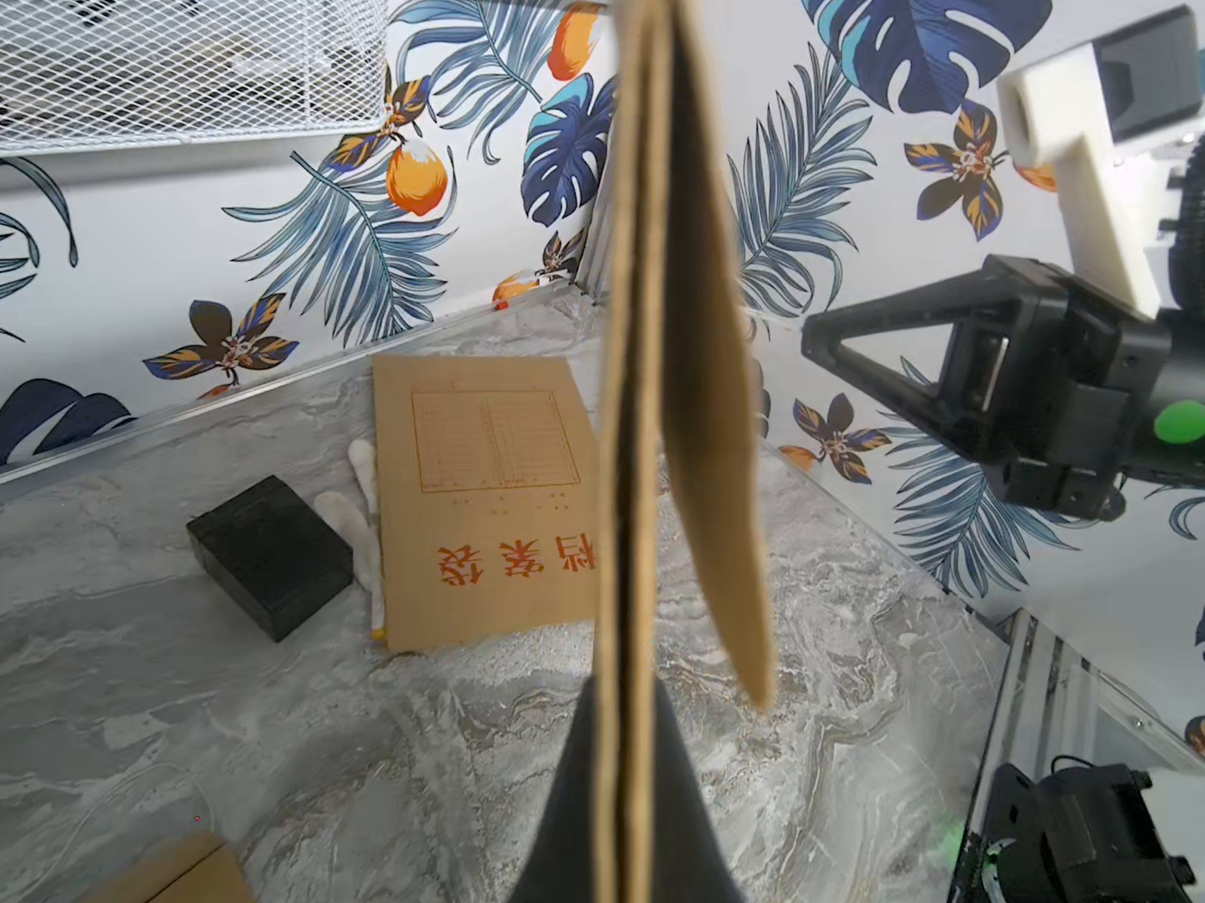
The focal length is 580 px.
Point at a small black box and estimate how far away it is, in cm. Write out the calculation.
Pixel: (265, 543)
Opposite edges: (225, 503), (322, 605)
Apparent size = sqrt((322 - 225)**2 + (605 - 503)**2) = 141 px
True size ~ 10.8 cm
Distance from the camera = focal length * true size / apparent size = 580 * 10.8 / 141 = 44.4 cm
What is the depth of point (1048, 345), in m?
0.224
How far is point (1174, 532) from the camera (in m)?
0.582
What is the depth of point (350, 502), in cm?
53.1
